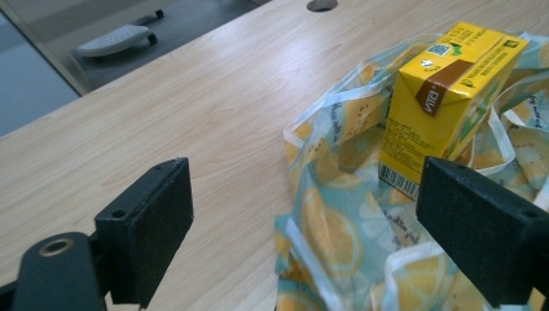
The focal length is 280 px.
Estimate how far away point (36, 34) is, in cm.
103.7
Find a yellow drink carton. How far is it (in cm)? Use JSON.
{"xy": [451, 80], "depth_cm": 14.7}
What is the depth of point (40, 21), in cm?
102.7
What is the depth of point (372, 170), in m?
0.224
